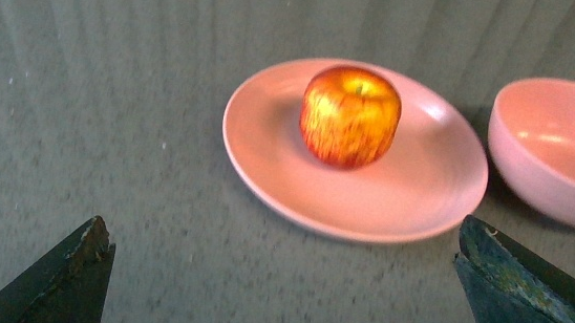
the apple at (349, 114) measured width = 2.6 inches
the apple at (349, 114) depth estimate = 10.7 inches
